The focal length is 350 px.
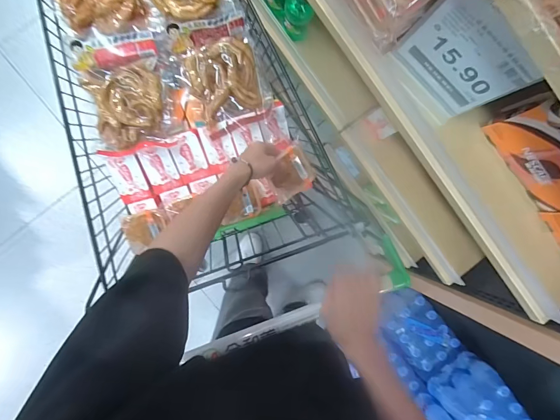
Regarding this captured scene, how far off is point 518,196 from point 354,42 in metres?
0.377

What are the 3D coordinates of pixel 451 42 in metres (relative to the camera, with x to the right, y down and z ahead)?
(0.222, -0.216, 0.447)

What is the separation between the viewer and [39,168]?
4.481 ft

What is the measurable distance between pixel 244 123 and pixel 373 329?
0.483 meters

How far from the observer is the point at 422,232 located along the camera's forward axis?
0.826 meters

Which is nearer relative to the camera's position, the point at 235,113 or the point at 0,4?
the point at 235,113

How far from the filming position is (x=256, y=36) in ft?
2.385

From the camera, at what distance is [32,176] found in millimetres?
1346

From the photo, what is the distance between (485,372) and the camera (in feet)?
3.702

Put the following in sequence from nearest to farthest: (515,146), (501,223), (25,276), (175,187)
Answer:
(515,146)
(501,223)
(175,187)
(25,276)

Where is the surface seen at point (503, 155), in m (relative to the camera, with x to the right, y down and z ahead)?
(0.365, -0.089, 0.563)

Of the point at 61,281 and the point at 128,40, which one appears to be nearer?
the point at 128,40

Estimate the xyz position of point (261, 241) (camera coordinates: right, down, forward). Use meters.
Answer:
(-0.075, 0.127, 1.390)

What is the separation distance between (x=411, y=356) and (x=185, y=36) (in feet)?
3.859

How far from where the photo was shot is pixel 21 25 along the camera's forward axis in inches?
52.83

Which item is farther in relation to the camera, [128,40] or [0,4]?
[0,4]

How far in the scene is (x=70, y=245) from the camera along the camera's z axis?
4.652 feet

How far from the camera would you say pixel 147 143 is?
27.89 inches

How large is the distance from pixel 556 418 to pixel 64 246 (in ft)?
6.965

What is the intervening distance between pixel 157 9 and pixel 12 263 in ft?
3.996

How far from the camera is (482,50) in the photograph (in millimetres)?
421

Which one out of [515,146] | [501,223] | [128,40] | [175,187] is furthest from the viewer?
[175,187]

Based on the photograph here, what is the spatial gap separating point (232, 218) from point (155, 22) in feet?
1.398
